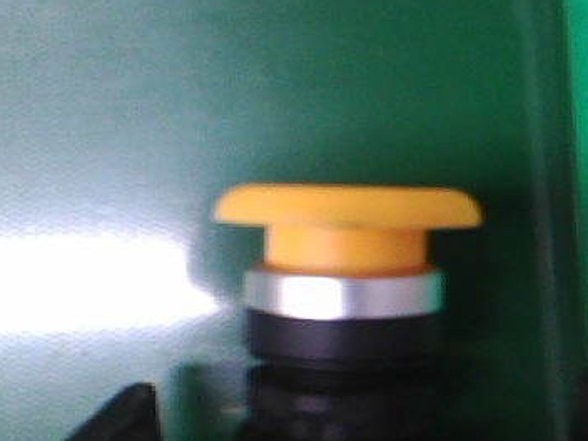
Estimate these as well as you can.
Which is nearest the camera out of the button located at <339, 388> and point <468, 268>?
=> the button located at <339, 388>
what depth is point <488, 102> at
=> 144mm
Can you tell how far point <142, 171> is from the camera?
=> 144mm
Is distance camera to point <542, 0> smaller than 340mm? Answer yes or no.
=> yes
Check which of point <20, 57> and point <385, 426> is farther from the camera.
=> point <20, 57>
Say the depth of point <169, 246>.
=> 143mm
